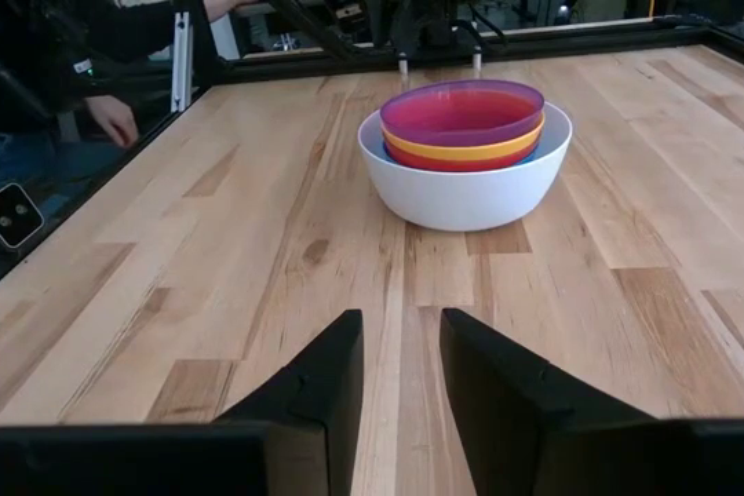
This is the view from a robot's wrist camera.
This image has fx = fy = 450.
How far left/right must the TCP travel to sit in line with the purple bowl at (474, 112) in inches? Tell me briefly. Best guess: 3.5 inches to the right.
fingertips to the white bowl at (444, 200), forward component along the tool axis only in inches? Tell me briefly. 8.0 inches or so.
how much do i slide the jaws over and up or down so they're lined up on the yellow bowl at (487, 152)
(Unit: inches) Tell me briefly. That's 2.8 inches to the right and 0.5 inches up.
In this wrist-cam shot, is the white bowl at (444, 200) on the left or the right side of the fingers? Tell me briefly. I'm going with right.
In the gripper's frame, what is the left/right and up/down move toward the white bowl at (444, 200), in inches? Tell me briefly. You'd move 1.9 inches to the right and 0.8 inches down.
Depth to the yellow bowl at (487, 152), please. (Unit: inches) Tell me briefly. It's 11.4 inches away.
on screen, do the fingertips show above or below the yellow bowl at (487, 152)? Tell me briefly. In the shot, the fingertips are below the yellow bowl at (487, 152).
